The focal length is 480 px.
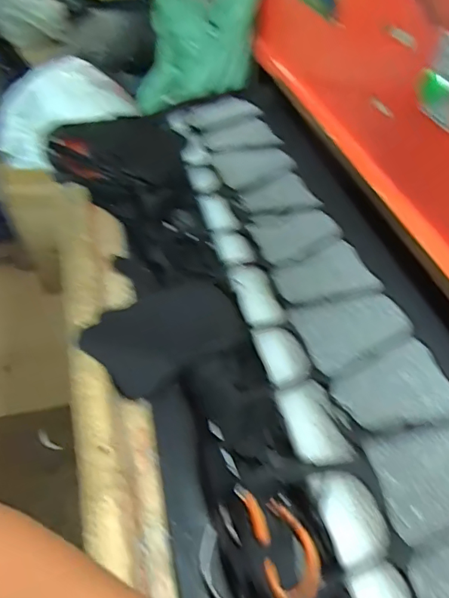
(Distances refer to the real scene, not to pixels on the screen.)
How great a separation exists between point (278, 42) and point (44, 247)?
1.321 m

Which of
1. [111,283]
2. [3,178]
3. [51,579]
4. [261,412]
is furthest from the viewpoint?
[3,178]

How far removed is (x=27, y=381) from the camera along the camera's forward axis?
6.923 ft

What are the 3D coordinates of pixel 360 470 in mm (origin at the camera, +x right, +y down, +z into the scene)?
(135, 170, 465)

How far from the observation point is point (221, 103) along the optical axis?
1.011 m

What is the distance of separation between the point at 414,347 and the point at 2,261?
1858mm

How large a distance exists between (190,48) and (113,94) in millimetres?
542

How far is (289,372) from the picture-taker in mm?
542

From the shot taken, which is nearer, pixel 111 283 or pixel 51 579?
pixel 51 579

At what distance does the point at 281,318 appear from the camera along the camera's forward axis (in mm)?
602

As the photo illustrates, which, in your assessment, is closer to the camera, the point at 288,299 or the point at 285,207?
the point at 288,299

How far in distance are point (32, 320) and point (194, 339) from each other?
1.718m

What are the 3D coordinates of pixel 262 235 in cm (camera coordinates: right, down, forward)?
(5.8, -9.6, 71.6)

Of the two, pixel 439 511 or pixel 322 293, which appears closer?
pixel 439 511

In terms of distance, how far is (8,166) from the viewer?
5.313 feet

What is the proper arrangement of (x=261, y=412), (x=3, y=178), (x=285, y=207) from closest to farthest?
1. (x=261, y=412)
2. (x=285, y=207)
3. (x=3, y=178)

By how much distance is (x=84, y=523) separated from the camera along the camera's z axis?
0.418 metres

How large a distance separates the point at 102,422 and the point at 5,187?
4.820ft

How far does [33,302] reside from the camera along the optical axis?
208.9 cm

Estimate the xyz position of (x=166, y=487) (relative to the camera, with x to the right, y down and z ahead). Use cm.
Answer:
(-5.8, 19.1, 48.9)

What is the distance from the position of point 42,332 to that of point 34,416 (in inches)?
26.17

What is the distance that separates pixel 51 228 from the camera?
187.5 cm

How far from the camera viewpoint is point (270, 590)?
0.411 m
